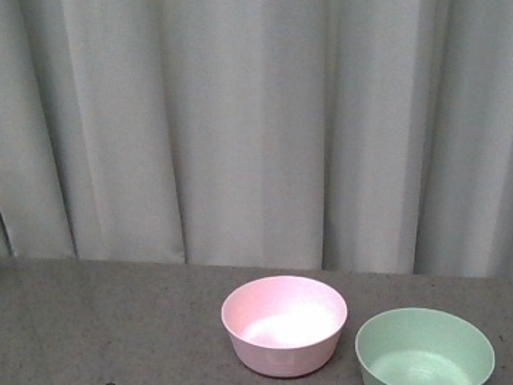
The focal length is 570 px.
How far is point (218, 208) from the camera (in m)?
0.678
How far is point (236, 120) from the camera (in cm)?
61.4
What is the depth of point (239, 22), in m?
0.559
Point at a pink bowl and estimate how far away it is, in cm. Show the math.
Location: (284, 321)
Opposite edges: (225, 326), (341, 326)
Span in pixels = 341 - 225 = 116 px
Real span ~ 11.4 cm
Distance = focal length * real span / span in pixels = 570 * 11.4 / 116 = 56.0 cm
